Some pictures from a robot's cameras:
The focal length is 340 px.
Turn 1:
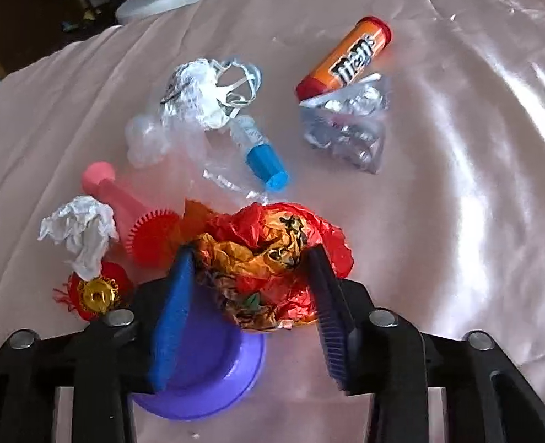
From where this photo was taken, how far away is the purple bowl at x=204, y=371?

approx. 13.2 cm

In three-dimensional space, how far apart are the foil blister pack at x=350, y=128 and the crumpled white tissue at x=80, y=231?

approx. 15.7 cm

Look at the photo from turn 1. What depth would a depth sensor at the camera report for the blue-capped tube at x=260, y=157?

approx. 18.9 cm

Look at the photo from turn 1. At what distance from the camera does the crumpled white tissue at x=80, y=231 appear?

approx. 16.0 cm

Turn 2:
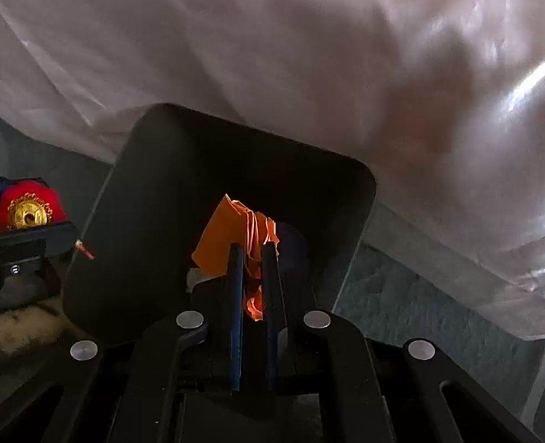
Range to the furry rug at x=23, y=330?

approx. 21.0 cm

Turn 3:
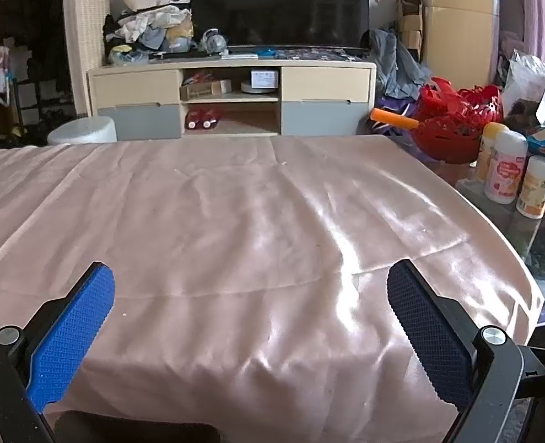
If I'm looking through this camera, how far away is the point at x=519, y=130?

approx. 47.7 cm

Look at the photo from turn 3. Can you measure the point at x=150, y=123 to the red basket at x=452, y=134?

approx. 148.8 cm

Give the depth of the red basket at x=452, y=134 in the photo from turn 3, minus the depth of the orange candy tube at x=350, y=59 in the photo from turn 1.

30.5 cm

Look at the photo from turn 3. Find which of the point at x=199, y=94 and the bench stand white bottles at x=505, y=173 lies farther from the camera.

the point at x=199, y=94

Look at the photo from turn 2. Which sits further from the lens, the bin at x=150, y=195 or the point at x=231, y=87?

the bin at x=150, y=195

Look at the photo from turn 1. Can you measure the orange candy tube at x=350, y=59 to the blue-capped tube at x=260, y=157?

approx. 9.8 cm

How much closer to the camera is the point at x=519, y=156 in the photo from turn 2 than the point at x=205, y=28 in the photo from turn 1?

23.1 cm

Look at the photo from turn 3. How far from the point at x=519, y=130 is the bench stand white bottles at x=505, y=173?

approx. 14.6 cm

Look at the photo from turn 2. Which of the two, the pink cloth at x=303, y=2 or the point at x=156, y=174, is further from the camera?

the point at x=156, y=174

